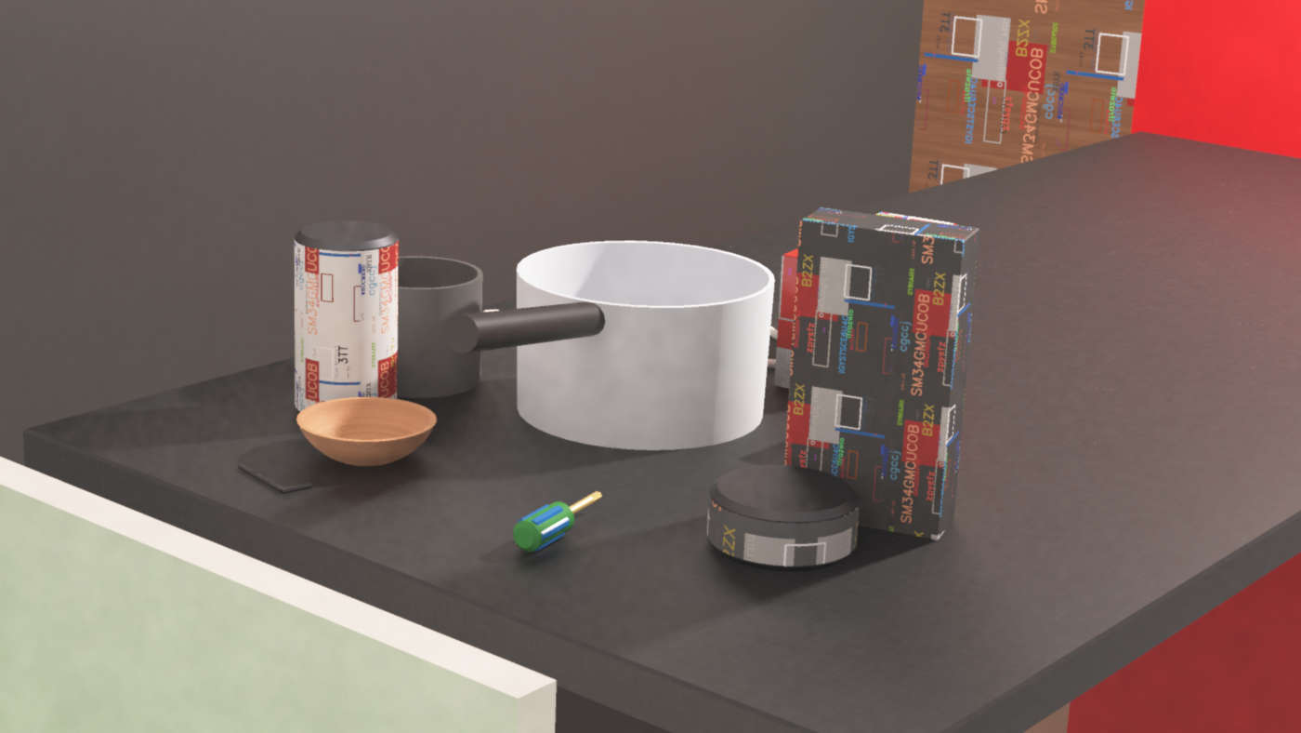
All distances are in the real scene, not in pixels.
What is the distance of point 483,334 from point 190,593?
0.39 meters

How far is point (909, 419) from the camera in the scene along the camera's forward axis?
1.26 metres

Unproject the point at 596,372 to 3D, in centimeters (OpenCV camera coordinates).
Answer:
(-3.4, 0.4, 139.5)

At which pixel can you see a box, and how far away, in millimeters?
[883,362], 1259 millimeters

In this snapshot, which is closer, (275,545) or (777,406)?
(275,545)

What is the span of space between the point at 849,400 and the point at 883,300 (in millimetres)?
64

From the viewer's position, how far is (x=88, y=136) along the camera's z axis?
1.77 metres

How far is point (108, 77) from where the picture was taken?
1775mm

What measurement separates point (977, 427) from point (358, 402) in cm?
41.2

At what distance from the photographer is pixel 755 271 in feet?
4.89

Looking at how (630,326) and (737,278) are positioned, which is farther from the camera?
(737,278)

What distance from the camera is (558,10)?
7.157 ft

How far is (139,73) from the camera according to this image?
1.80 metres

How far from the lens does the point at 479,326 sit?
1230 mm

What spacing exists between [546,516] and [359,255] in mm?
252

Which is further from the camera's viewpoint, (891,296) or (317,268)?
(317,268)

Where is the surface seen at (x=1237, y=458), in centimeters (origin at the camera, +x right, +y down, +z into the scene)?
(38.3, 6.0, 143.9)

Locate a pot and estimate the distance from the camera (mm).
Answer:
(634, 349), 1384 mm

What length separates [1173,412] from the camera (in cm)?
152.6
